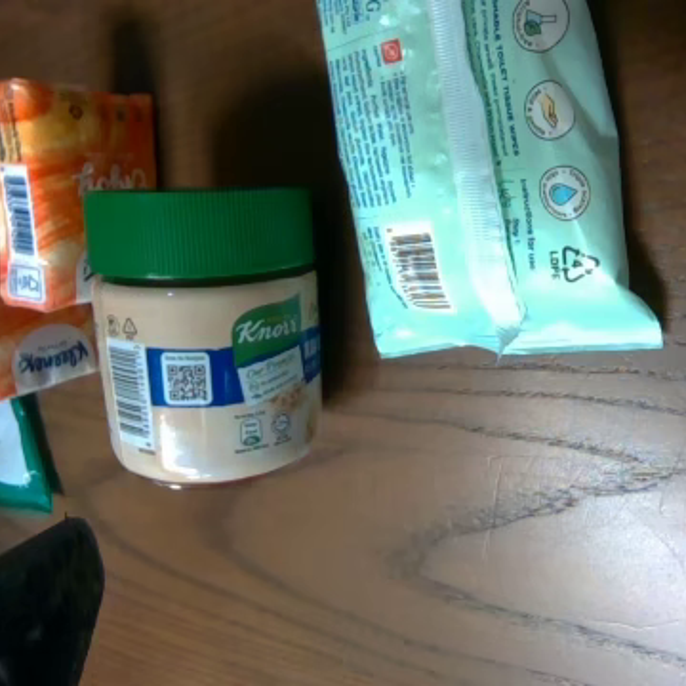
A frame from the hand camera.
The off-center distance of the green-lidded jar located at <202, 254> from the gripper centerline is 51 millimeters left.
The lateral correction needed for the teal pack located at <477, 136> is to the right.
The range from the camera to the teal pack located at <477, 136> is 150 millimeters.
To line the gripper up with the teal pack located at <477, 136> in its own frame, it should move 19 millimeters right and 54 millimeters up.
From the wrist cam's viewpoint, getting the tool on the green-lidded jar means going up.
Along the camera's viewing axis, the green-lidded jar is 159 millimeters out.
